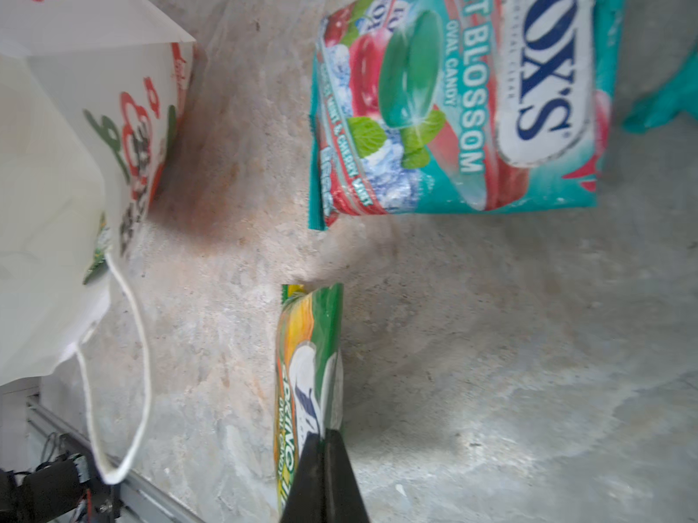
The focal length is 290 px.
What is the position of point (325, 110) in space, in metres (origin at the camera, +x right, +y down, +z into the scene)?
(-0.016, -0.085, 0.184)

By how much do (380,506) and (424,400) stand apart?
75 mm

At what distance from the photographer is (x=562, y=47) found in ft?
0.452

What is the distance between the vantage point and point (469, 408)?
0.540ft

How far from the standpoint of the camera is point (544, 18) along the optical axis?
140 mm

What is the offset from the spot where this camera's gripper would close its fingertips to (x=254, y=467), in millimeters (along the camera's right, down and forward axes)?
(-72, 110, 146)

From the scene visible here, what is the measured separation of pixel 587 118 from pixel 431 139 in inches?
2.34

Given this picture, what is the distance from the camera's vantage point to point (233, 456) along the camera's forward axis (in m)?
0.249

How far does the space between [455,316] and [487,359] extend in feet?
0.085

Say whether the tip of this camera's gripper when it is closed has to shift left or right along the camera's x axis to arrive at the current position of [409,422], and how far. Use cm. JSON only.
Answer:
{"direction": "right", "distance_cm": 4.6}

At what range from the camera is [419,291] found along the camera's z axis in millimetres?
182

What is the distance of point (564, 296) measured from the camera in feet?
0.493

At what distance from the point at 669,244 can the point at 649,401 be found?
2.47 inches

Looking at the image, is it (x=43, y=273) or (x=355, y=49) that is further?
(x=43, y=273)

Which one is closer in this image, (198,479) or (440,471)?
(440,471)

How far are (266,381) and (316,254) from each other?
10.9 centimetres

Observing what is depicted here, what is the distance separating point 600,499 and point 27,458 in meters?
0.925

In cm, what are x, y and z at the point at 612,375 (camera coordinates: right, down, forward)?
(11.7, 4.8, 14.0)

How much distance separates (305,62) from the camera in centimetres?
23.4

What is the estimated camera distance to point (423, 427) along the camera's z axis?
0.575 ft

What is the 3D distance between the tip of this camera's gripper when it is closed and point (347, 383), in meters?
0.113

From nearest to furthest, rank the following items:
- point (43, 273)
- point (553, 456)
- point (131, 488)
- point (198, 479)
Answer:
point (553, 456) → point (43, 273) → point (198, 479) → point (131, 488)

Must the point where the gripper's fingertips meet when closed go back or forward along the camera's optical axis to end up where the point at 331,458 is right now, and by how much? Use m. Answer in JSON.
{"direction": "back", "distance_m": 0.018}

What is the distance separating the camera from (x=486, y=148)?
0.148 metres

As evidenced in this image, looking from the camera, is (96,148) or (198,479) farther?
(198,479)

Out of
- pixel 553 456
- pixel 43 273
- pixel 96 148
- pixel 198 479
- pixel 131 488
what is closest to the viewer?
pixel 96 148

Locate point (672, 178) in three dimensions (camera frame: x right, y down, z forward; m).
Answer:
(0.133, -0.032, 0.138)
